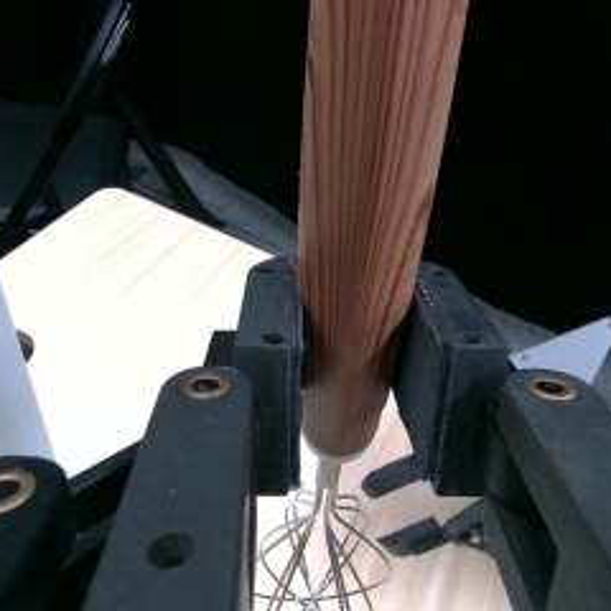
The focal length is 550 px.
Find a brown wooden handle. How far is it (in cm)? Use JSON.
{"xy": [383, 44], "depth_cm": 6.7}
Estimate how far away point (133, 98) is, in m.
1.574
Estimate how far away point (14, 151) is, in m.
0.990
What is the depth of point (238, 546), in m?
0.051
